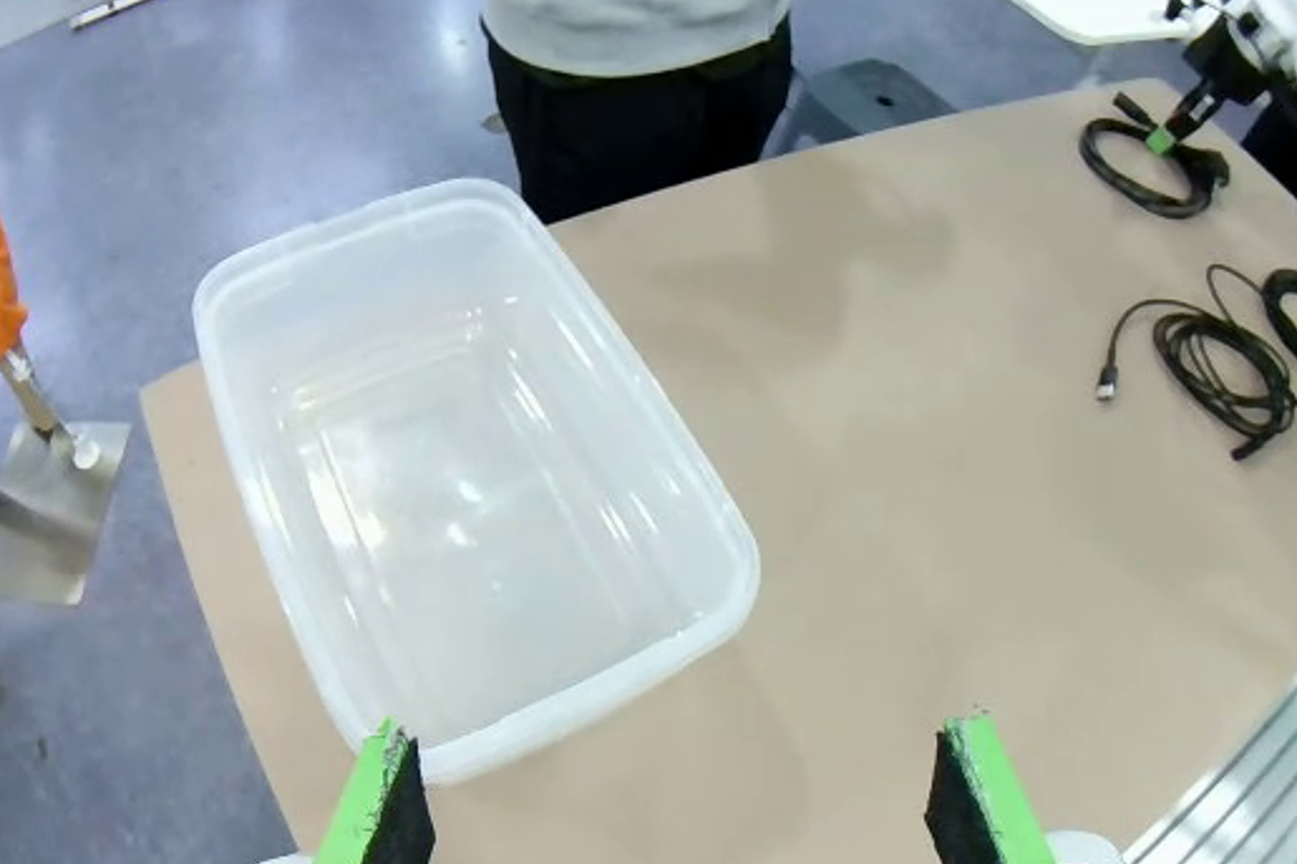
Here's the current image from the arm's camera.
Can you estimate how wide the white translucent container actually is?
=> 21.0 cm
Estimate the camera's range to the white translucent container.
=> 53.2 cm
